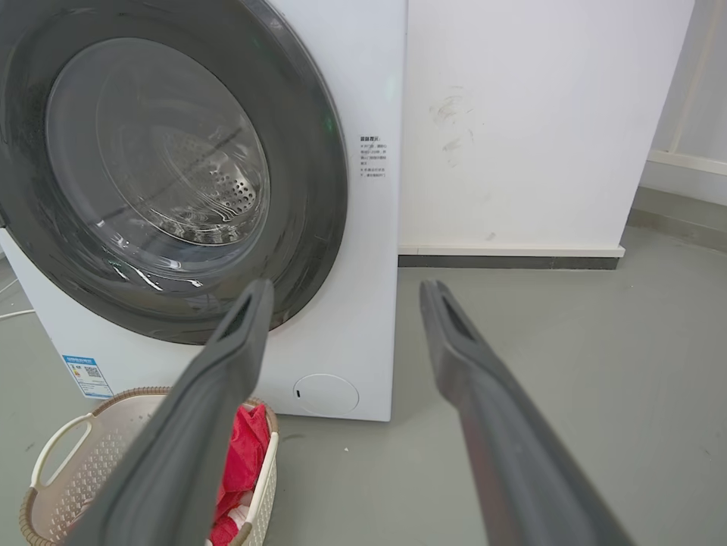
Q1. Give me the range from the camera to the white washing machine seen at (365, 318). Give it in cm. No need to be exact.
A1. 55

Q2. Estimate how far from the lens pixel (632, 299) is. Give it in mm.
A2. 1017

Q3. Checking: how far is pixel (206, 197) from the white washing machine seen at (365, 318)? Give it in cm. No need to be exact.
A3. 28

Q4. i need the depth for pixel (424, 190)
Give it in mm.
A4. 1059

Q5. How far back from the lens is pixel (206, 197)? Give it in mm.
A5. 508

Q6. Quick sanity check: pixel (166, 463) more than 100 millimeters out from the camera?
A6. nope

